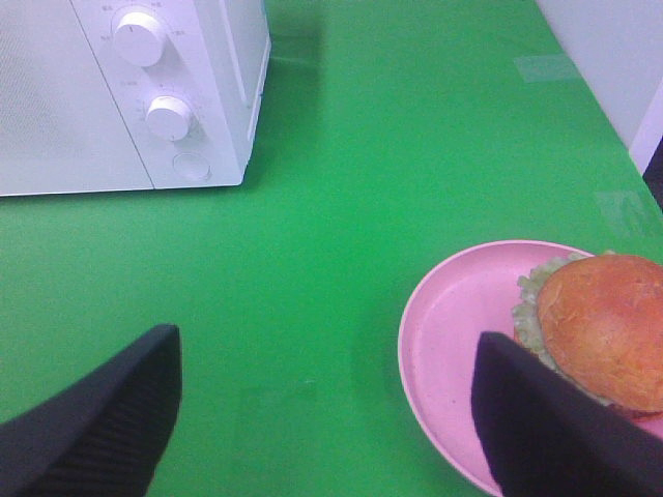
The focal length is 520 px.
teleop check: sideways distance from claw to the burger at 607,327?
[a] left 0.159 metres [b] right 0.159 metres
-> b
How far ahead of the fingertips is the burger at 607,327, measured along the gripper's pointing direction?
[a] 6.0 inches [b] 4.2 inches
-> a
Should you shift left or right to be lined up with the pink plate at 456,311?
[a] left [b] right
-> b
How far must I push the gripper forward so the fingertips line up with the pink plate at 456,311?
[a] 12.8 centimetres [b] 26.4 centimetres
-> b
